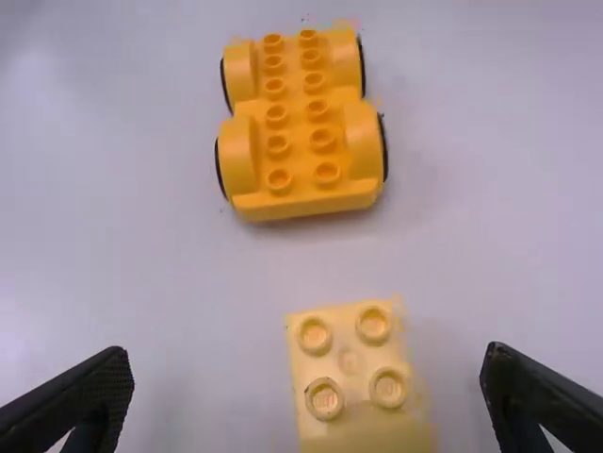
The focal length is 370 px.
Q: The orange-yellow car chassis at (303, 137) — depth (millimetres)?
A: Roughly 136 mm from the viewpoint.
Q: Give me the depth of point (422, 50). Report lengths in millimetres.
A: Somewhere near 188 mm.
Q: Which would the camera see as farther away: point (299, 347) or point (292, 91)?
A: Probably point (292, 91).
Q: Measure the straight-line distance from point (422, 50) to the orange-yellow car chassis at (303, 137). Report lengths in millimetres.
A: The distance is about 99 mm.
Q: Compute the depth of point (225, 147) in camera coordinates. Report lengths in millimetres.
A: Around 126 mm.
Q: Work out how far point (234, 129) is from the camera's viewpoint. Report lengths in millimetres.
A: Point (234, 129) sits about 129 mm away.
